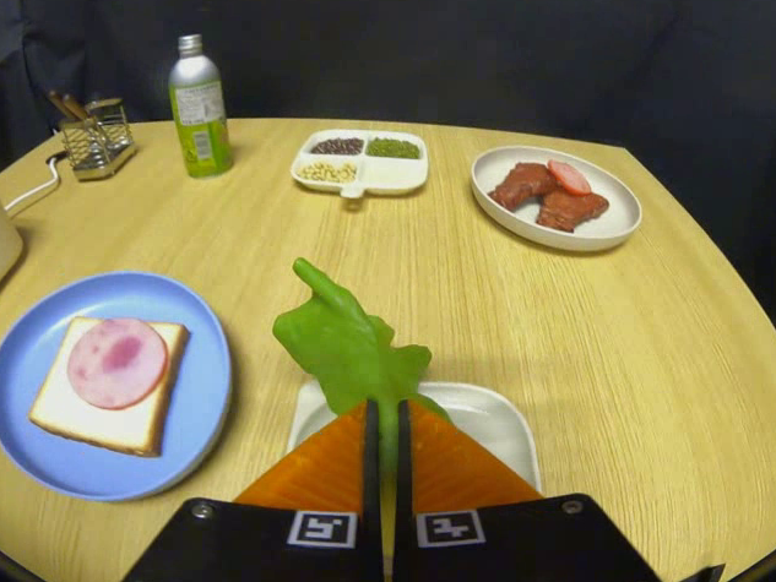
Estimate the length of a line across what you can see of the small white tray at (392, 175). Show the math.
True size ≈ 16.5 cm
Edge pixels: (292, 163), (428, 163)
Size in the image = 428 − 292 = 136 px
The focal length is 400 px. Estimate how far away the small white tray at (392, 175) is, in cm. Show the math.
Depth = focal length × true size ÷ size in the image = 400 × 16.5 ÷ 136 = 48.5 cm
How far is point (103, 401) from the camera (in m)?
0.17
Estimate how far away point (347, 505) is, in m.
0.08
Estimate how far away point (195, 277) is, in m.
0.31
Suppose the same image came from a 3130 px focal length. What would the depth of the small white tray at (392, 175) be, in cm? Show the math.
Depth = focal length × true size ÷ size in the image = 3130 × 16.5 ÷ 136 = 379.7 cm
